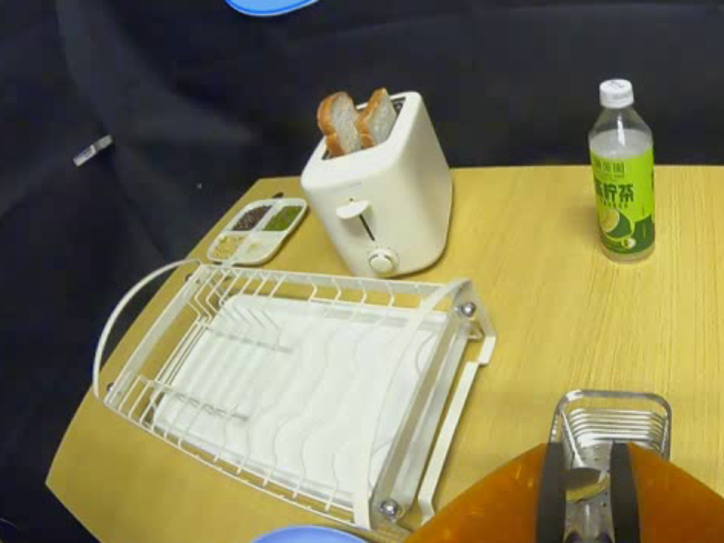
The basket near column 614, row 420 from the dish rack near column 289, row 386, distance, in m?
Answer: Approximately 0.331 meters.
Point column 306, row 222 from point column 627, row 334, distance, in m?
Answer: Approximately 0.515 meters.
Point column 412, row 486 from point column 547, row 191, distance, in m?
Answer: Approximately 0.446 meters.
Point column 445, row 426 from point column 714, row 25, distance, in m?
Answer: Approximately 0.633 meters.
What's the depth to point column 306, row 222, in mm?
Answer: 775 millimeters or so.
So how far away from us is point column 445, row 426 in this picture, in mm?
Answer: 402 millimeters from the camera.
